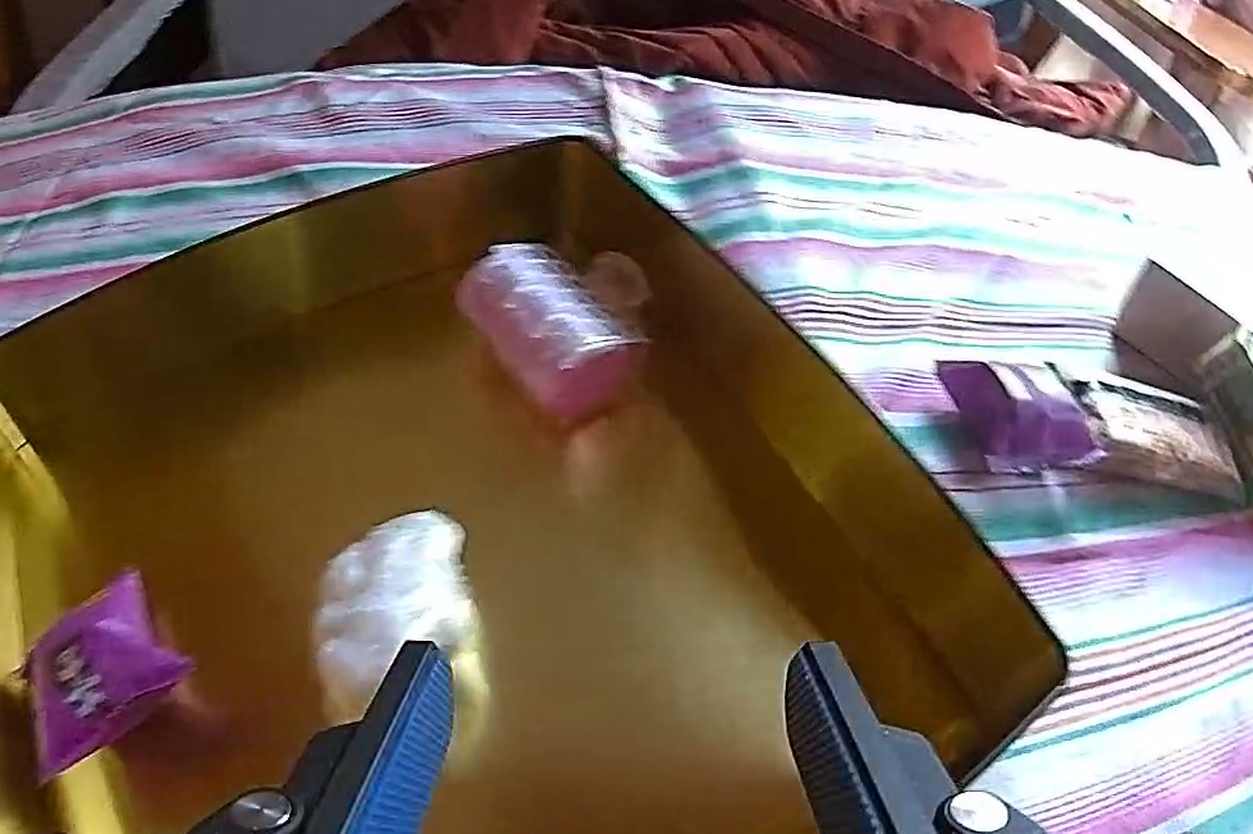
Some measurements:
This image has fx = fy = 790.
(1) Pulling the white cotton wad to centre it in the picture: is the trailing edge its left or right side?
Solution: left
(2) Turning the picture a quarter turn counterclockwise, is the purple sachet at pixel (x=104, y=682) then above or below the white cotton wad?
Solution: below
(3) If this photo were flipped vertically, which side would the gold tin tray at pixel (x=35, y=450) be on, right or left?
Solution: left
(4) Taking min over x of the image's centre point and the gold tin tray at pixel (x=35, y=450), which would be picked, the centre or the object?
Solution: the object
